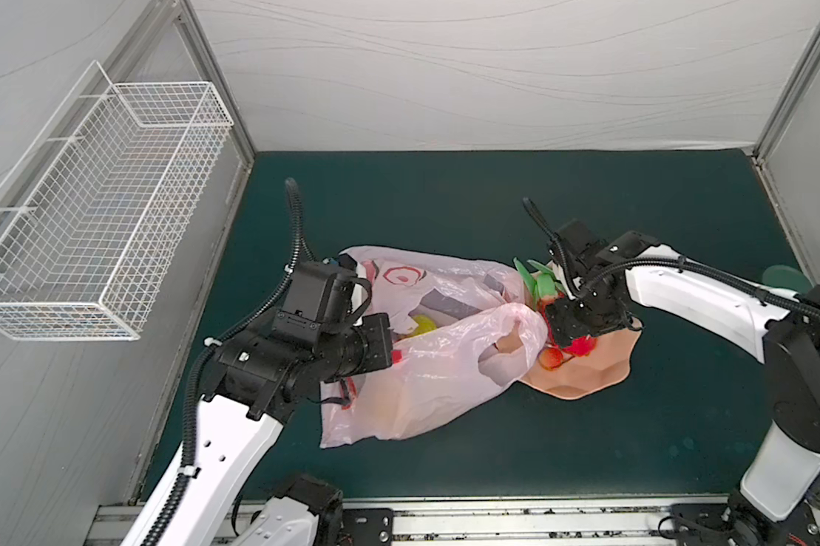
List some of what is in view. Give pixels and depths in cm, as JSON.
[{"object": "white wire basket", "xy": [115, 181], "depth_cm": 75.9}]
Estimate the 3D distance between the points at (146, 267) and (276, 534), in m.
0.33
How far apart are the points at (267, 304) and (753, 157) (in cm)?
113.7
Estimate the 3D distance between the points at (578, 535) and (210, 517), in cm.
53.2
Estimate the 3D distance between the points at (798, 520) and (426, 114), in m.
0.97
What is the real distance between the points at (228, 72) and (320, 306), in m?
0.77
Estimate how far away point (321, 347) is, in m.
0.56
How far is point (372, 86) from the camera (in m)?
1.13
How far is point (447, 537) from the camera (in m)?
0.76
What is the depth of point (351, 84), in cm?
112.9
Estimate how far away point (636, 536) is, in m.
0.77
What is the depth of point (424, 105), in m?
1.18
